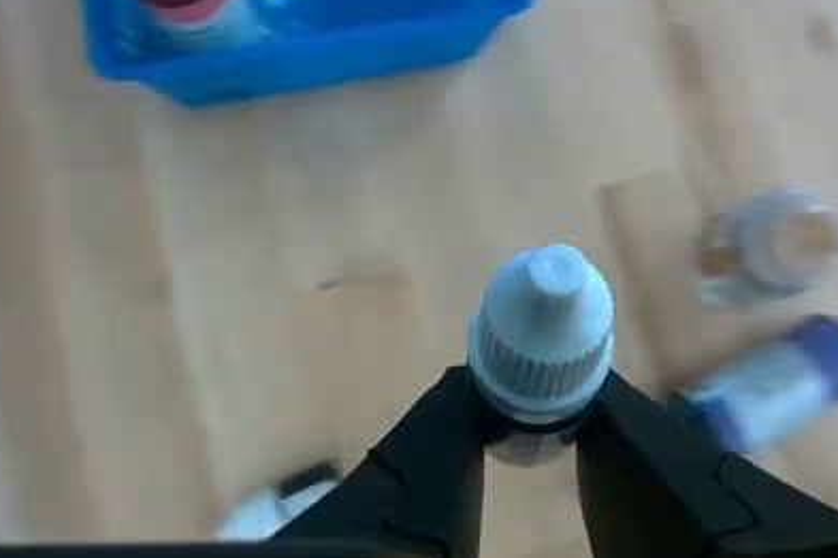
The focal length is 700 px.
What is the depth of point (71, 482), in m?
0.260
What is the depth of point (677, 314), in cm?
29.1
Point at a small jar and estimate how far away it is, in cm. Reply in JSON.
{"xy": [770, 248], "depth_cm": 24.0}
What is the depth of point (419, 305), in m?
0.283
